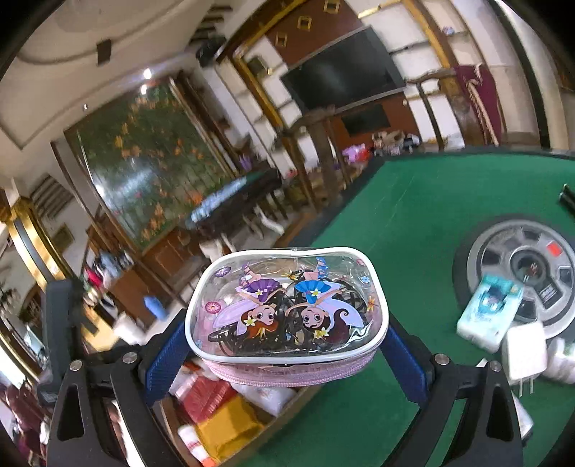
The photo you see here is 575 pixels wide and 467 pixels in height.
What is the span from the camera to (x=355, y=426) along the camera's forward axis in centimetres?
14.3

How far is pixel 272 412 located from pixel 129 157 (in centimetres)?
318.6

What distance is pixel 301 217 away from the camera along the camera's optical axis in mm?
1314

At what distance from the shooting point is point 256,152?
10.746 feet

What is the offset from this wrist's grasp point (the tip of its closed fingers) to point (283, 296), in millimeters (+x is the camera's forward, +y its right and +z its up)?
(-29, -2, 14)

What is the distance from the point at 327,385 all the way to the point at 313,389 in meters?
0.02

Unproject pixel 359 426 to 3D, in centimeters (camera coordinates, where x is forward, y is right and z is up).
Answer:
(14.1, 6.7, -16.1)

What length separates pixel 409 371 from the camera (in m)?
0.07

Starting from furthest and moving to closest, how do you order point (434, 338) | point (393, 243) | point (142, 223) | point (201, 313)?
point (142, 223), point (393, 243), point (434, 338), point (201, 313)

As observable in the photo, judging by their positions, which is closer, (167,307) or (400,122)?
(400,122)

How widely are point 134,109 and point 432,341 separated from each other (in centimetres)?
361.8

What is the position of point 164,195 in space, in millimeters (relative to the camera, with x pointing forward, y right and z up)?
(2590, -1617, 700)

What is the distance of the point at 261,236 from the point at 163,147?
6.193ft

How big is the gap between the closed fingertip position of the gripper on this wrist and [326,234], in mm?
339

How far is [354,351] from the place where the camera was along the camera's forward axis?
0.254 ft

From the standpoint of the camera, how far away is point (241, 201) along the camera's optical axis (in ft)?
5.49

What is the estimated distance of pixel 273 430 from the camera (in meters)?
0.16

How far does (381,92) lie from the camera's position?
1.52 m

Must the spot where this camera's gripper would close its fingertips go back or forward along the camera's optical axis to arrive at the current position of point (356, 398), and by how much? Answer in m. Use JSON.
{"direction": "forward", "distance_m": 0.039}

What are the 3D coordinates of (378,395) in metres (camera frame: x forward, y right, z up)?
(0.159, 0.088, -0.138)

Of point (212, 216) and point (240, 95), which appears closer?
point (212, 216)

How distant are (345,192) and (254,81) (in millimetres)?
2689

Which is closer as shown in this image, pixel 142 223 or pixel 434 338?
pixel 434 338

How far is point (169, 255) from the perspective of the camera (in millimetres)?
2590

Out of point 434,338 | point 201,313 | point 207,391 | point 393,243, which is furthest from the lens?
point 393,243

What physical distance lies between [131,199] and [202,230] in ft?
5.47

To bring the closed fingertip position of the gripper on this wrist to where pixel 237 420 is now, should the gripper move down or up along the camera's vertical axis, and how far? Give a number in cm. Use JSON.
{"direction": "down", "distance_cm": 13.8}
